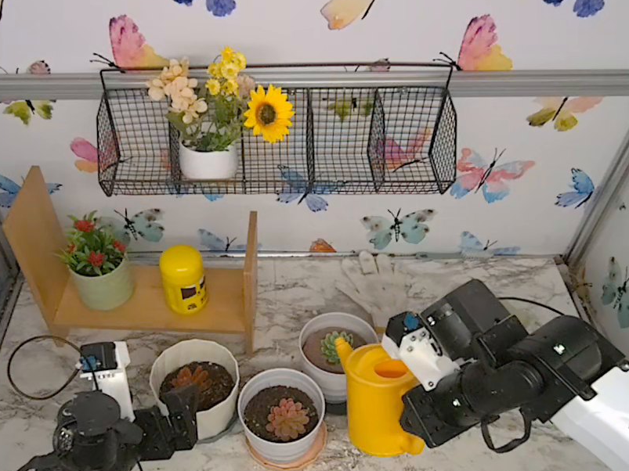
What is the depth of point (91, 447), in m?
0.538
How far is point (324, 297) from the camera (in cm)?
117.5
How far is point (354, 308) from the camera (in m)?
1.153
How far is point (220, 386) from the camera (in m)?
0.944
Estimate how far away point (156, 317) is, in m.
1.037
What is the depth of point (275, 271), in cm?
121.5
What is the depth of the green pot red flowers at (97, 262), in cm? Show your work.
Physical size ≈ 10.4 cm
Endpoints: (68, 275), (126, 249)
Size in the image = √((126 − 68)² + (275 − 249)²) = 64 px
Focal length ≈ 590 px
Depth = focal length × physical size / size in the image = 590 × 10.4 / 64 = 95.9 cm
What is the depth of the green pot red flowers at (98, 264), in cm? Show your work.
Physical size ≈ 18.3 cm
Endpoints: (76, 216), (119, 311)
Size in the image = √((119 − 76)² + (311 − 216)²) = 104 px
Depth = focal length × physical size / size in the image = 590 × 18.3 / 104 = 103.8 cm
